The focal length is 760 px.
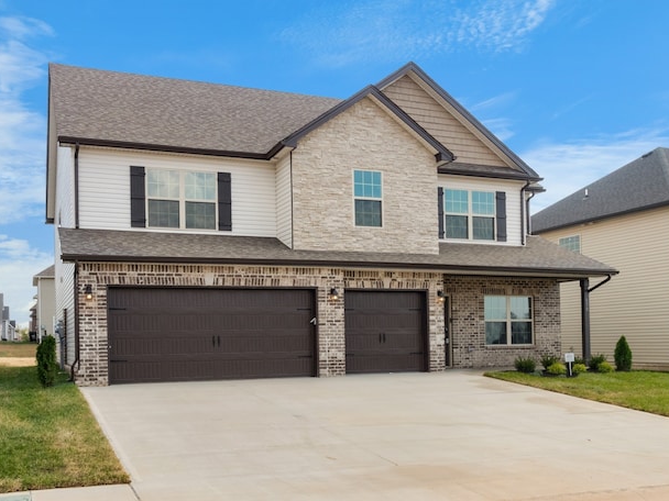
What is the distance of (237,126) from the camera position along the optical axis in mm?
21430

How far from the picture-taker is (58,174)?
77.4 feet

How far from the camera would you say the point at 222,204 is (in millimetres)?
19491

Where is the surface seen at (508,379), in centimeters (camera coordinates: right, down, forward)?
(421, 312, 1841)

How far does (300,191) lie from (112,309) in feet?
17.9

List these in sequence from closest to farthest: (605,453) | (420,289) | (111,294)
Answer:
(605,453)
(111,294)
(420,289)

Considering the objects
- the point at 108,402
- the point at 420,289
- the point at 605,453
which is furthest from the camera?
the point at 420,289

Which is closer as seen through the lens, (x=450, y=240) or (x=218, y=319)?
(x=218, y=319)

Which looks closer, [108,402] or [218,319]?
[108,402]

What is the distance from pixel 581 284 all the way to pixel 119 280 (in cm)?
1344

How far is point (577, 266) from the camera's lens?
2208cm

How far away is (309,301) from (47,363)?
20.6 ft

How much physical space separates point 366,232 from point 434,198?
225 cm

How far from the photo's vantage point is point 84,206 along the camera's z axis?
18089 mm

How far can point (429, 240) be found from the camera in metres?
20.7

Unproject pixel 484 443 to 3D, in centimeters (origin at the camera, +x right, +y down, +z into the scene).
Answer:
(217, 279, 1100)

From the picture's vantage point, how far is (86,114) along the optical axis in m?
19.8

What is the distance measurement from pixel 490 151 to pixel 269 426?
14.5m

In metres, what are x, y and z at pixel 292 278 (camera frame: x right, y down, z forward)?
(-1.04, 0.69, 18.59)

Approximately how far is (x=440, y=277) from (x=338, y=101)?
26.2ft

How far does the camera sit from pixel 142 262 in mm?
16823

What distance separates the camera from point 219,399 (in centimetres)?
1452

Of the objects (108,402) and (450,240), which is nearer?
(108,402)
